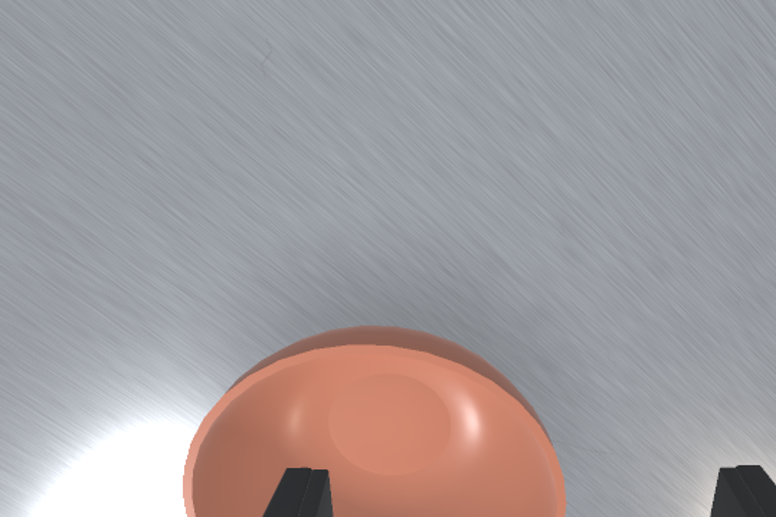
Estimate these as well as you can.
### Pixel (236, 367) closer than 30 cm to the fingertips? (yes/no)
yes

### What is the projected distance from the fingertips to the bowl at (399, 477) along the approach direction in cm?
14.2

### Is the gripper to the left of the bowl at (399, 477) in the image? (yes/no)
no

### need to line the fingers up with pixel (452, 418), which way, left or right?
left

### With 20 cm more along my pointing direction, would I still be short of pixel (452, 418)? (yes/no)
no

